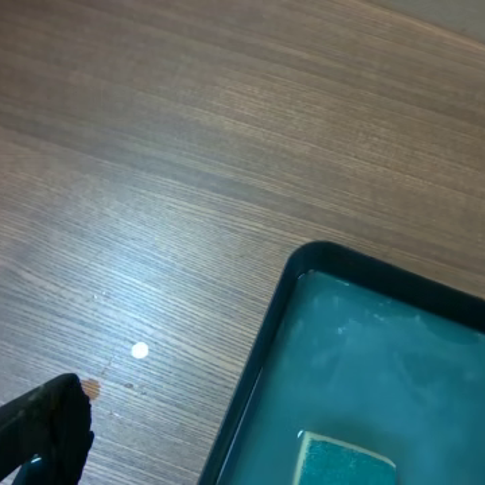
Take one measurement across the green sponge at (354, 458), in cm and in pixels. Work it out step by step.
True size ≈ 5.2 cm
Edge pixels: (298, 458), (387, 458)
Size in the image = 387 − 298 = 89 px
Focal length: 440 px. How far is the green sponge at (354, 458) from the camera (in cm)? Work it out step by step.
Distance = focal length × true size / size in the image = 440 × 5.2 / 89 = 25.7 cm
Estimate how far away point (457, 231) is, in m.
0.347
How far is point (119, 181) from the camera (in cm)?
33.9
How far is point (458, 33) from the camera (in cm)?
42.6
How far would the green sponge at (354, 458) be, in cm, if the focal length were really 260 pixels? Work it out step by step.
Distance = focal length × true size / size in the image = 260 × 5.2 / 89 = 15.2 cm
